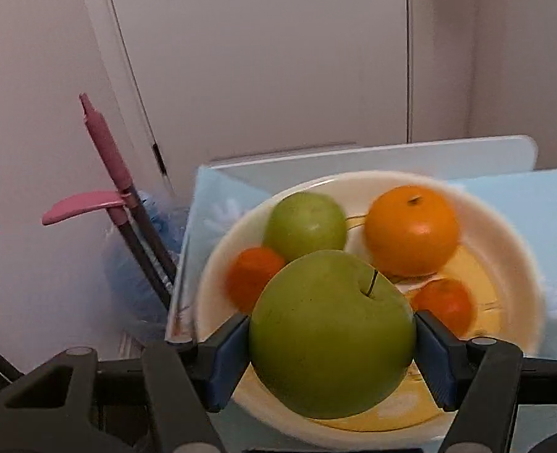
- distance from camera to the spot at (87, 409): 2.9 in
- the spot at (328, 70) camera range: 47.6 in
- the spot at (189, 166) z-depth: 56.5 in
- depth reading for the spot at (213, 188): 13.2 in
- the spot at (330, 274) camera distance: 5.3 in
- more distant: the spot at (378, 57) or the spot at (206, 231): the spot at (378, 57)
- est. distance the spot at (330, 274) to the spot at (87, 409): 3.2 in
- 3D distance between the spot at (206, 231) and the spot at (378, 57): 40.7 in
